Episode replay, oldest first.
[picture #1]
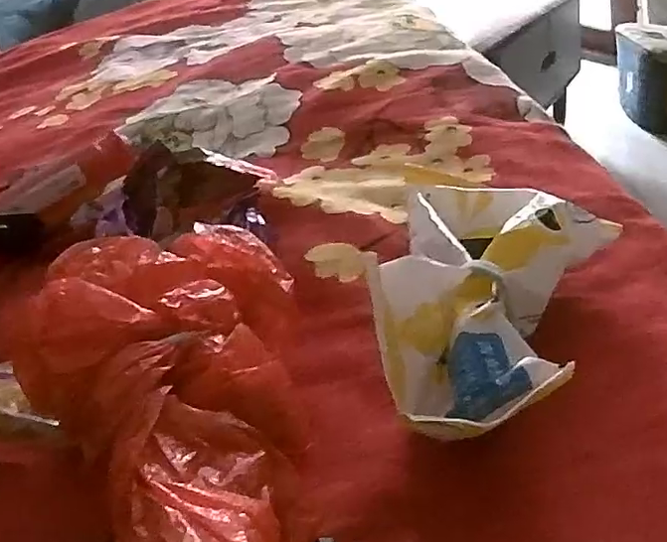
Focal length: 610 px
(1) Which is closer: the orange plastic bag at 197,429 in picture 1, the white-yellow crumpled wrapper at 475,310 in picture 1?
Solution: orange plastic bag
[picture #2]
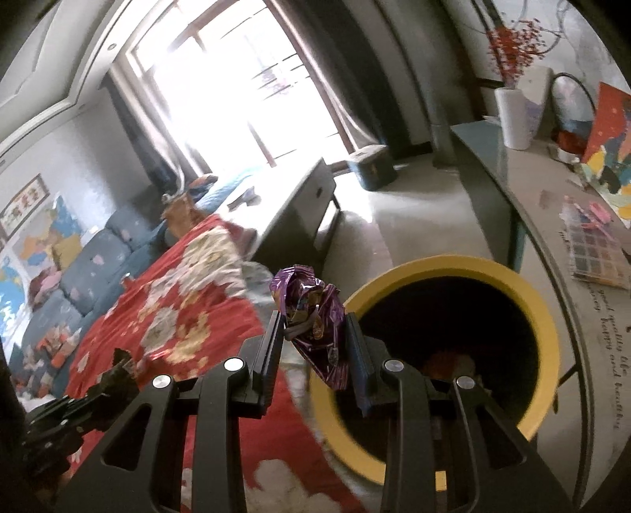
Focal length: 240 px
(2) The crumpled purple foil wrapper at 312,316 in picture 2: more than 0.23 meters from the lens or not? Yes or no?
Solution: no
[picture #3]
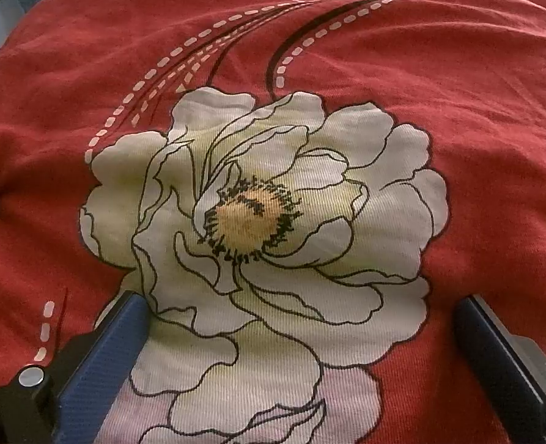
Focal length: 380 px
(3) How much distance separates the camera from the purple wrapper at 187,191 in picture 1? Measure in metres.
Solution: 0.196
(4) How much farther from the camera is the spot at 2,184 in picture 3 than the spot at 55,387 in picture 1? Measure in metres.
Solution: 0.021
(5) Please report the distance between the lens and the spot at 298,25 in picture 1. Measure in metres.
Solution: 0.441
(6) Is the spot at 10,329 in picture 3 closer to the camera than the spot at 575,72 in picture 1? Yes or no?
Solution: yes
